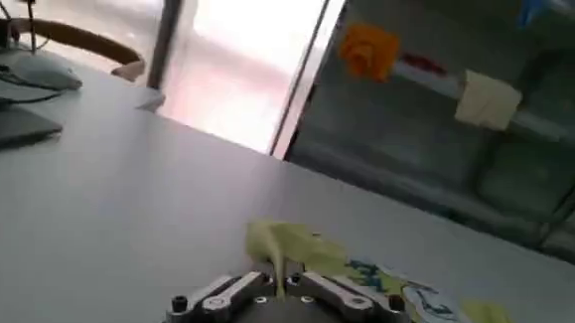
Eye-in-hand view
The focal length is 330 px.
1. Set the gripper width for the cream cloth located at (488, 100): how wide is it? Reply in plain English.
To fit around the cream cloth located at (488, 100), the fingers should spread 7.8in.
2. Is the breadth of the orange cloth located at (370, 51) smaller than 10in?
Yes.
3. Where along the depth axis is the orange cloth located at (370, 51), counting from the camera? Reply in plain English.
The distance between the lens and the orange cloth located at (370, 51) is 41.4in.
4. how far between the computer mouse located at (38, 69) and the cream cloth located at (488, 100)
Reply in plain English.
The distance separating the computer mouse located at (38, 69) and the cream cloth located at (488, 100) is roughly 50.6in.
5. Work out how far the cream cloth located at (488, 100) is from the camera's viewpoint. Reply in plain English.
The cream cloth located at (488, 100) appears at a camera distance of 43.6in.
